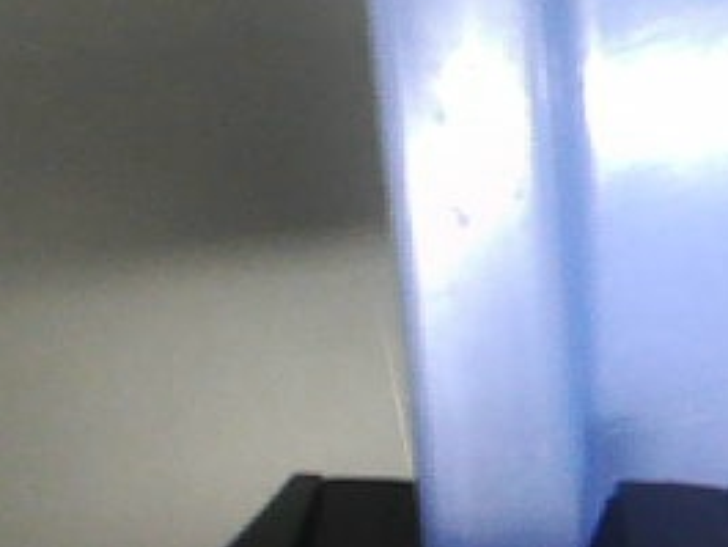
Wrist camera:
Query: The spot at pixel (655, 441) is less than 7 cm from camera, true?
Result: No
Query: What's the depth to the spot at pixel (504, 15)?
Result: Approx. 9.5 cm
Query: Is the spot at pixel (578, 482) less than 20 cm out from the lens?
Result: Yes
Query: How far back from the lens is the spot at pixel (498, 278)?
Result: Approx. 9.8 cm
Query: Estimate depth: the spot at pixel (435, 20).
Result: Approx. 9.5 cm
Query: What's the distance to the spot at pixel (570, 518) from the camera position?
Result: Approx. 10.1 cm
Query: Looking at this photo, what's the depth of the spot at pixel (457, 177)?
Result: Approx. 9.6 cm
